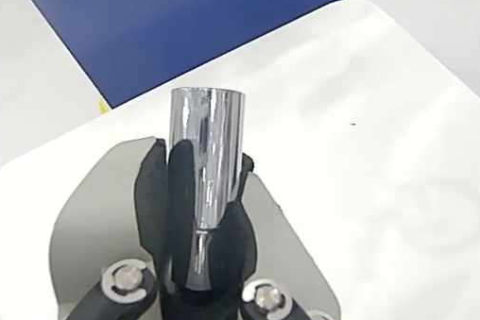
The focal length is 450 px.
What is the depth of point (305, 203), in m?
0.442
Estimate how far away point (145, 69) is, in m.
0.700
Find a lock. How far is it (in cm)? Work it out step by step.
Location: (205, 151)
Edges: (200, 286), (207, 88)
Size in the image = √((207 − 200)² + (286 − 88)²) = 198 px
Real size ≈ 4.9 cm
Distance = focal length × real size ÷ size in the image = 450 × 4.9 ÷ 198 = 11.1 cm
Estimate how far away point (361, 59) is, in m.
0.526
